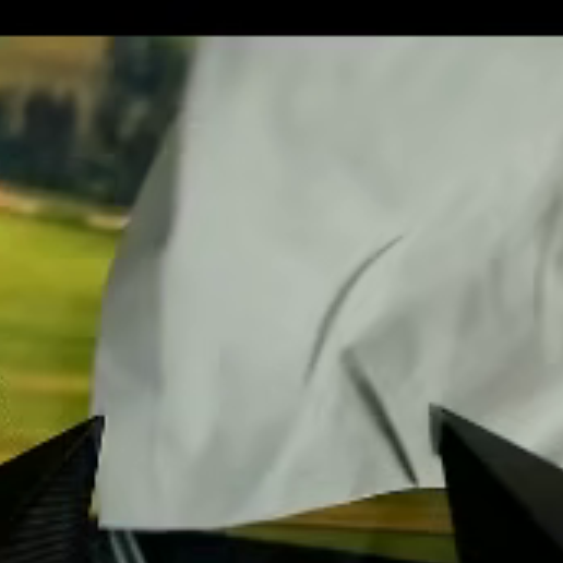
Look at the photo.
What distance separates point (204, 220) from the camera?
29.0 centimeters.
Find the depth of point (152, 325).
28.7 centimeters.
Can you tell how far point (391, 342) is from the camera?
32.8 centimeters.
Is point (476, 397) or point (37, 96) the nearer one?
Point (37, 96).
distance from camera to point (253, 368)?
30.5 centimeters.
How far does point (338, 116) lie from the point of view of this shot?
30.9 centimeters.
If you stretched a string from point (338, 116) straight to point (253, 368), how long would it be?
10.3 centimeters.
